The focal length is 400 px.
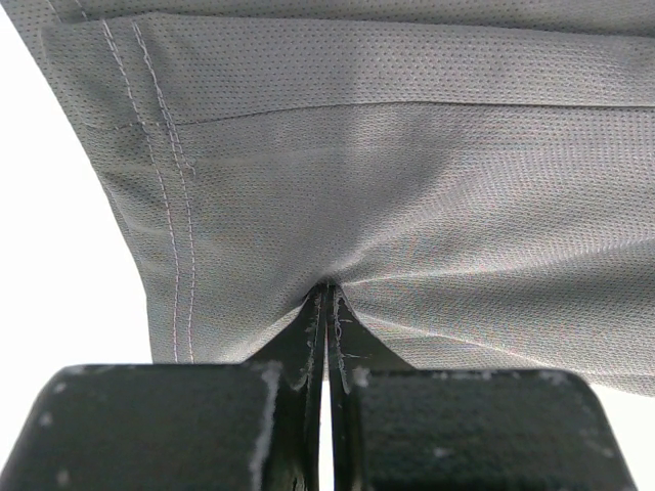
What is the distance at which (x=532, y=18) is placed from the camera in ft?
0.296

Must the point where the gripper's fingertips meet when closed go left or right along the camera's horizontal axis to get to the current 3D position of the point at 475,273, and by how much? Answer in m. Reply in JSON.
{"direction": "right", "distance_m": 0.050}

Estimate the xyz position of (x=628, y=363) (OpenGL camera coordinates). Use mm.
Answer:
(105, -40, -139)

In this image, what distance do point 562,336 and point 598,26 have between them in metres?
0.095

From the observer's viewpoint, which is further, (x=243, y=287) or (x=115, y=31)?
(x=243, y=287)

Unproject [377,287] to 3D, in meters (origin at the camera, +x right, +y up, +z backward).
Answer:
(0.016, -0.014, -0.140)

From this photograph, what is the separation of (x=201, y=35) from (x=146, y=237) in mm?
66

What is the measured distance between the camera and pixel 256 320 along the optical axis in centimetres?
14.6

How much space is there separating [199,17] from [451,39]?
2.31 inches

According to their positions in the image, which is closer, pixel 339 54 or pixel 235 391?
pixel 235 391

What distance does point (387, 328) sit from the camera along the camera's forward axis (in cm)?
14.9

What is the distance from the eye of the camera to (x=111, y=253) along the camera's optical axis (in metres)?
0.147

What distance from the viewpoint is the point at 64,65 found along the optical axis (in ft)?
0.324

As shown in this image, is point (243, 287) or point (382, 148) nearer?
point (382, 148)

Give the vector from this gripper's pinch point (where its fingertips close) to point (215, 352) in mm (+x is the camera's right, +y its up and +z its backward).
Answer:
(-44, -23, -8)

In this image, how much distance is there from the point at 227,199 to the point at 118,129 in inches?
1.34

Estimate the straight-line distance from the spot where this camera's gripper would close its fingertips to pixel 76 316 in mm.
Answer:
111

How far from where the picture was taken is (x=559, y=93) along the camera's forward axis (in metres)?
0.097

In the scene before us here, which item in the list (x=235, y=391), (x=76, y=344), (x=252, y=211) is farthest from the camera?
(x=76, y=344)

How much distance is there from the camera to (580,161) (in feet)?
0.347

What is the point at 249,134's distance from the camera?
0.107 metres

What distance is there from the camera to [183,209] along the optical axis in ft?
0.397

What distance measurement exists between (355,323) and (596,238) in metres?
0.077

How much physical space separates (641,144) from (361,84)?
0.243 ft

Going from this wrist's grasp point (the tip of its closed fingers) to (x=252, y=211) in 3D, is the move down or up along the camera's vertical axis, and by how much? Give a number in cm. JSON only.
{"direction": "up", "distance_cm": 2.9}

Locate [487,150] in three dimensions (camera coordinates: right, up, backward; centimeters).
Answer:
(4.2, 2.6, -10.6)

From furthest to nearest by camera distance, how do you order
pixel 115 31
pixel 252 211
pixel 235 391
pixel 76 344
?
pixel 76 344 → pixel 252 211 → pixel 115 31 → pixel 235 391
